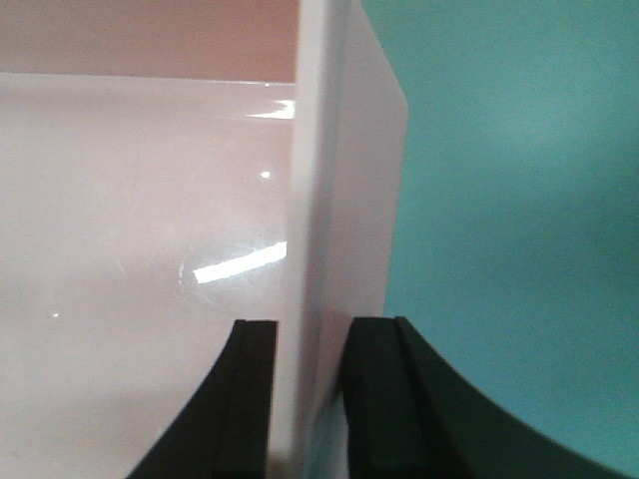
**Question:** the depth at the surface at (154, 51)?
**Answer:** about 176 millimeters

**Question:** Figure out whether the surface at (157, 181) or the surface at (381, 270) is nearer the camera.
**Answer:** the surface at (381, 270)

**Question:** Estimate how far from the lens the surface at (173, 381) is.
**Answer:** about 199 millimeters

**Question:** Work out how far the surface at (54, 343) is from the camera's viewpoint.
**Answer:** about 208 millimeters

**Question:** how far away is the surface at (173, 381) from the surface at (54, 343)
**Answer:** about 54 millimeters

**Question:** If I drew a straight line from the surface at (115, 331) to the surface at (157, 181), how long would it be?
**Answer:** about 64 millimeters

